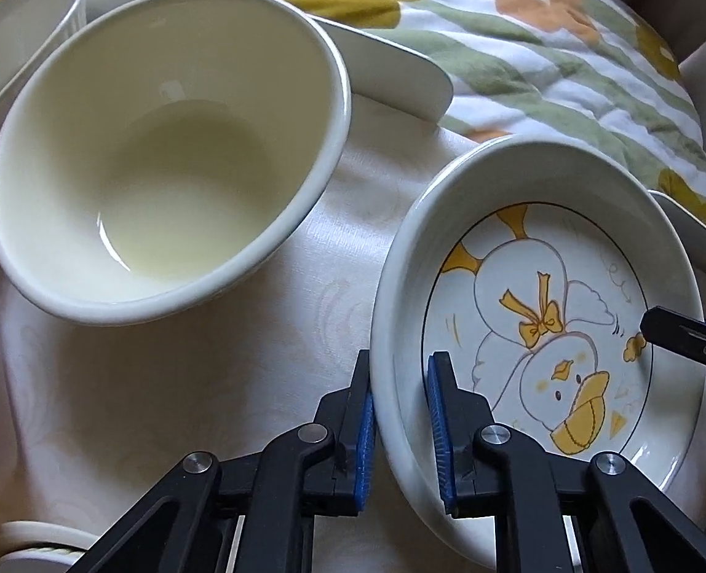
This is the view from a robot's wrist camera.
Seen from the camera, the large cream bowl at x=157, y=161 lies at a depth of 13 centimeters.
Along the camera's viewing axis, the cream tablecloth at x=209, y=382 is 12 centimeters out.
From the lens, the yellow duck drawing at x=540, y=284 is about 14 centimeters away.
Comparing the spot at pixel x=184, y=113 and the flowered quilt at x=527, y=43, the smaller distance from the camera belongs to the spot at pixel x=184, y=113.
